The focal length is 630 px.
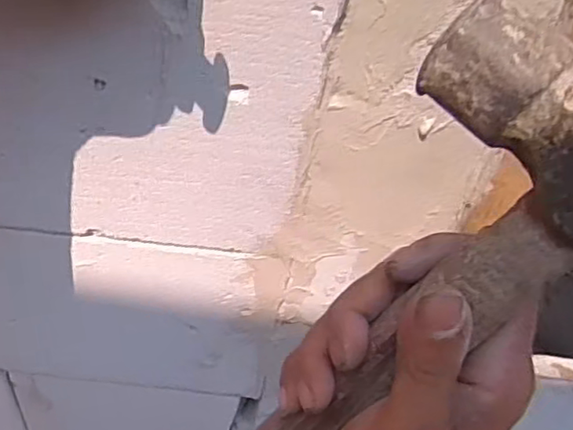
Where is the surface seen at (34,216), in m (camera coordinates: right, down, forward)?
(-0.176, 0.001, 0.425)

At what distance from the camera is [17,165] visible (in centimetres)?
39.9

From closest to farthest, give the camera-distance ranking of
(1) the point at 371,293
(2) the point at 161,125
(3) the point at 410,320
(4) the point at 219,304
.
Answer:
(3) the point at 410,320, (1) the point at 371,293, (2) the point at 161,125, (4) the point at 219,304

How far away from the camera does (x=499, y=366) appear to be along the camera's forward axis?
22.4 centimetres

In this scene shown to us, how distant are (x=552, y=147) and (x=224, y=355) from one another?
1.279 feet

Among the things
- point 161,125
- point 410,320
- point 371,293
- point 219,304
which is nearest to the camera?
point 410,320

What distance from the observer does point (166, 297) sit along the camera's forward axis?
1.585 ft

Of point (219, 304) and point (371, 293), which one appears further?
point (219, 304)

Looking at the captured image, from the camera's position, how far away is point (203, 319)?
498mm

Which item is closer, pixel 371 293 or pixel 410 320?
pixel 410 320

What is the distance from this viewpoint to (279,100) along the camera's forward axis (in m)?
0.37

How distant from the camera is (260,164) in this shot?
39.7cm

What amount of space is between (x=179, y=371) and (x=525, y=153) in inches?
16.83

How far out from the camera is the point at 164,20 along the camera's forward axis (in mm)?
337

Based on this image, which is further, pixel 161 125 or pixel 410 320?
pixel 161 125

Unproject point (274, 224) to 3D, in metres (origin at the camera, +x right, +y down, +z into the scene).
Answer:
(-0.010, 0.008, 0.431)

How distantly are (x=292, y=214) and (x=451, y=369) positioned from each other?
8.60 inches

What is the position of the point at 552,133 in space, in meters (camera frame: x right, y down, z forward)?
(0.070, -0.020, 0.187)

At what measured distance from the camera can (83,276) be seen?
1.531 feet

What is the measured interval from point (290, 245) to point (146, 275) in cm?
11.2

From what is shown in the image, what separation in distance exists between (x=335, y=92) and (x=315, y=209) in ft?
0.27

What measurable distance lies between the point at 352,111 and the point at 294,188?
0.06 meters

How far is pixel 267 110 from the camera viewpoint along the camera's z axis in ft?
1.22
